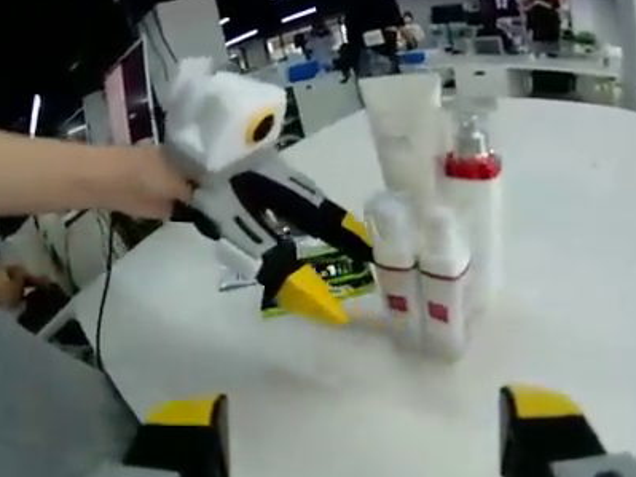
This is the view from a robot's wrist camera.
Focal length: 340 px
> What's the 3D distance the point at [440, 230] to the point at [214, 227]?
The point at [214, 227] lies at a distance from the point at [440, 230] of about 142 millimeters.
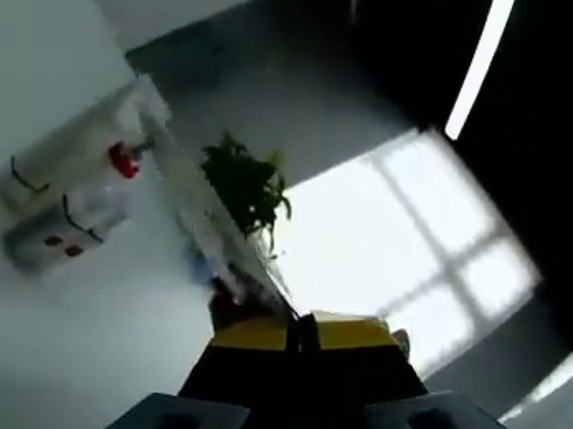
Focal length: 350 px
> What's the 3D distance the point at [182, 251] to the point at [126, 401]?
The point at [126, 401] lies at a distance from the point at [182, 251] of about 586 millimeters.
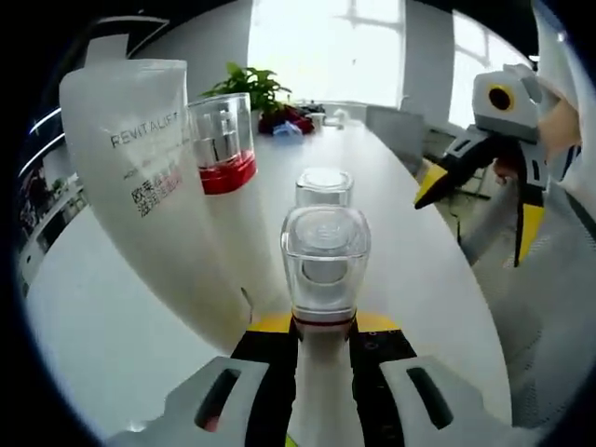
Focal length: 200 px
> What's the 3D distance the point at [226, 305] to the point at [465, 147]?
The point at [465, 147] lies at a distance from the point at [226, 305] of about 240 millimeters.
